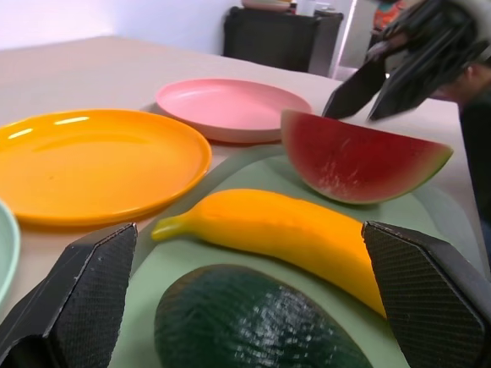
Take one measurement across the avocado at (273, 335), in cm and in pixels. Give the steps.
Physical size ≈ 6.8 cm
Endpoints: (155, 335), (348, 335)
Apparent size = 348 - 155 = 193 px
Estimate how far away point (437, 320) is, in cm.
6.8
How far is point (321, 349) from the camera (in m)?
0.106
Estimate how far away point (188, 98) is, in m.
0.455
